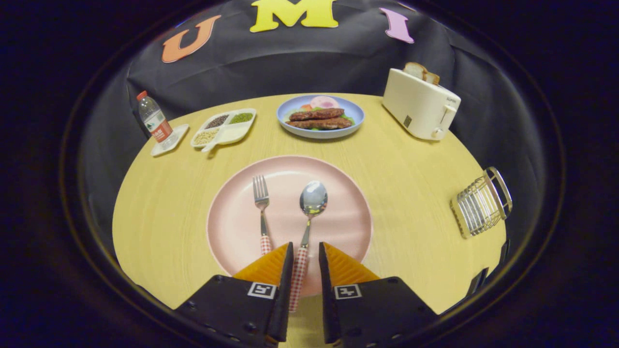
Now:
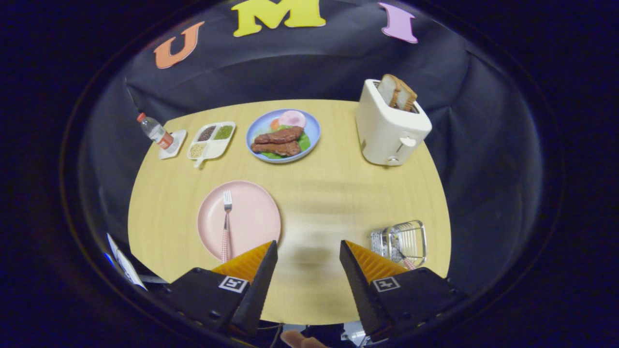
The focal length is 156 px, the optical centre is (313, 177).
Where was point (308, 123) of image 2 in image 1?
[342, 106]
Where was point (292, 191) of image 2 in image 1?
[357, 168]
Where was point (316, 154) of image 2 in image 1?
[364, 133]
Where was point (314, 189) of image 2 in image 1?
[380, 164]
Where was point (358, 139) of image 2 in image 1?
[395, 121]
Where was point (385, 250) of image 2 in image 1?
[474, 210]
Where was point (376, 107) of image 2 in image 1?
[417, 82]
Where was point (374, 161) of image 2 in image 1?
[421, 136]
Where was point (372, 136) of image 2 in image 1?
[416, 110]
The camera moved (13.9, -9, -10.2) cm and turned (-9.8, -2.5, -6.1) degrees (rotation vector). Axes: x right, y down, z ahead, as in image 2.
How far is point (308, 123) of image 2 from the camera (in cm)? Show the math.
Same point in image 1: (342, 106)
Lens distortion: too large to triangulate
Depth by eye: about 44.0 cm
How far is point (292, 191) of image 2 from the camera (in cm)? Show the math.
Same point in image 1: (357, 168)
Lens distortion: small
With the camera's turn undone = (357, 168) rotated by (9.8, 2.5, 6.1) degrees = (368, 146)
Shift in x = 368 - 292 = 76 px
Pixels from centre = 368 - 313 = 55 px
Depth = (focal length * move right - pixels from centre * move ahead) / shift = (156 * 13.9 - 55 * (-10.2)) / 76 = (2168.4 - (-561)) / 76 = 2729.4 / 76 = 35.9 cm
